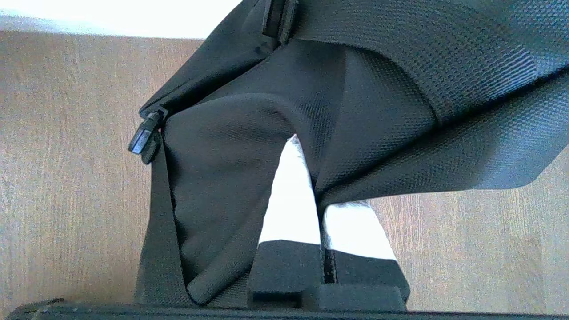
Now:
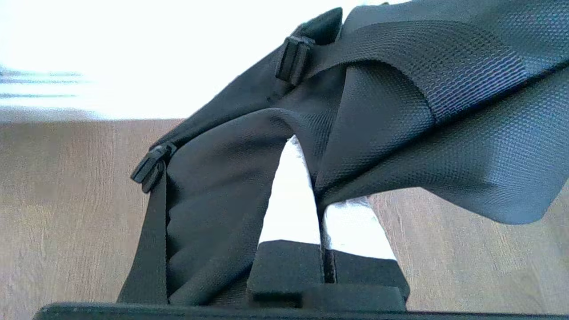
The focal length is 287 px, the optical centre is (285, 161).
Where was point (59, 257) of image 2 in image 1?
[25, 205]
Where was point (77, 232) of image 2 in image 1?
[44, 178]
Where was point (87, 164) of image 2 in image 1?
[46, 92]
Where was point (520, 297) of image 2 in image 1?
[521, 259]
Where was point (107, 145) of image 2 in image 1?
[70, 68]
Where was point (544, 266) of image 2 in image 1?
[552, 229]
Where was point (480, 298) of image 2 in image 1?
[482, 259]
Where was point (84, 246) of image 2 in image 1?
[54, 194]
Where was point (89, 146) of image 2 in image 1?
[45, 67]
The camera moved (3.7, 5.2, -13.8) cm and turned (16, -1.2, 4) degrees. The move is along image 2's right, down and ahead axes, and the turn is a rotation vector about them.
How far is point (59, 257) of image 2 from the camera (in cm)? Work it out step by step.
Match in image 1: (25, 205)
Lens distortion: small
With the camera's turn undone = (25, 205) rotated by (-16, 1.2, -4) degrees = (18, 311)
Shift in y = 311 - 257 = 54 px
Pixels from centre = 311 - 161 = 150 px
Depth = (focal length * move down - pixels from centre * move ahead) / shift = (287 * 5.2 - 150 * (-13.8)) / 54 = (1492.4 - (-2070)) / 54 = 3562.4 / 54 = 66.0 cm
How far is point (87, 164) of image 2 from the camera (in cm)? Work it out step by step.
Match in image 1: (46, 92)
Lens distortion: small
With the camera's turn undone = (46, 92) rotated by (-16, 1.2, -4) degrees = (59, 190)
Shift in x = 59 - 87 = -28 px
Pixels from centre = 59 - 285 = -226 px
Depth = (focal length * move right - pixels from centre * move ahead) / shift = (287 * 3.7 - (-226) * (-13.8)) / (-28) = (1061.9 - 3118.8) / (-28) = -2056.9 / (-28) = 73.5 cm
